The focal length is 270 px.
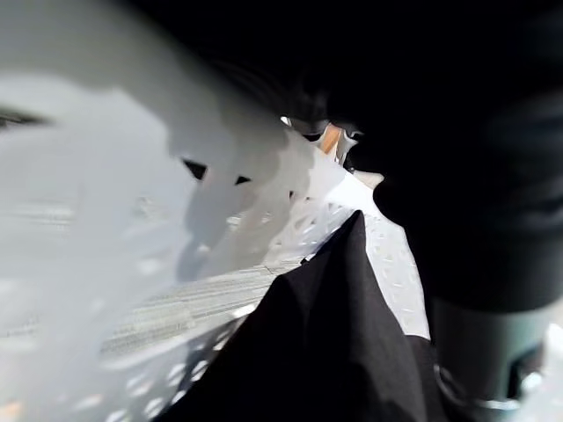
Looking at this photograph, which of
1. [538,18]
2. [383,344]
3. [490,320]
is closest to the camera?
[538,18]

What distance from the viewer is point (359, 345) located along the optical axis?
8.3 cm

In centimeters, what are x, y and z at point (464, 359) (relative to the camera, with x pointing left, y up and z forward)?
(-4.3, -3.3, 6.8)

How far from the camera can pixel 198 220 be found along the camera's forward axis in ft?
0.215

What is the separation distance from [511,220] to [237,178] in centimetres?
5.6

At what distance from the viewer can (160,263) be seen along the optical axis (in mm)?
65

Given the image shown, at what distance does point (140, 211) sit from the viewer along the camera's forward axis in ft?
0.173

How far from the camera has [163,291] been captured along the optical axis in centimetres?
7.2

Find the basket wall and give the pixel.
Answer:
[105, 220]

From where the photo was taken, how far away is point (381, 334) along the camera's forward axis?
0.288ft

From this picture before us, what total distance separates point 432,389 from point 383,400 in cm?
3.2

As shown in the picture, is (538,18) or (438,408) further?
(438,408)

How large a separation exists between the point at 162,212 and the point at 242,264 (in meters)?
0.041

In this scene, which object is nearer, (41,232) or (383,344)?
(41,232)

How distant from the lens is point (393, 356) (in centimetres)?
8.5

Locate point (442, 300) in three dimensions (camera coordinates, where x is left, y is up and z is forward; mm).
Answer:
(-35, -17, 63)

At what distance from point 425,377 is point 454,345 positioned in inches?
1.43

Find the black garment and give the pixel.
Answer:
(326, 352)

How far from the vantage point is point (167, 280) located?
2.78 inches
